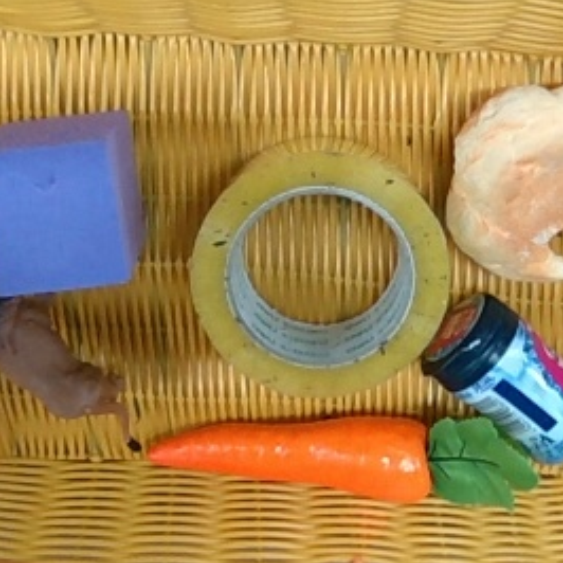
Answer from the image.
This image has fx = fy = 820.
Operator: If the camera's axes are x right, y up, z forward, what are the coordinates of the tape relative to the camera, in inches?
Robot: (0.1, -1.1, 14.6)
